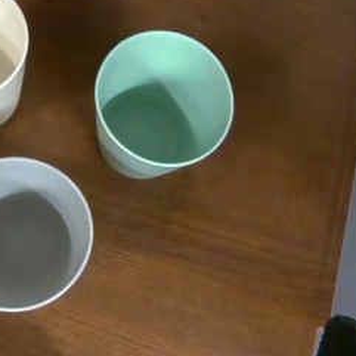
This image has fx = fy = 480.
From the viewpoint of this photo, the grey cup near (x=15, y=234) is 30.6 centimeters away.
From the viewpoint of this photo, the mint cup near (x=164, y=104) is 34.0 centimeters away.
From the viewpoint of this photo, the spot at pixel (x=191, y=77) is 30.1 centimeters away.
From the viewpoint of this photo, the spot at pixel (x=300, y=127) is 37.8 centimeters away.
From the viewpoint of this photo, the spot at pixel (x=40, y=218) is 31.0 centimeters away.
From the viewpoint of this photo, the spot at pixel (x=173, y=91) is 32.5 centimeters away.
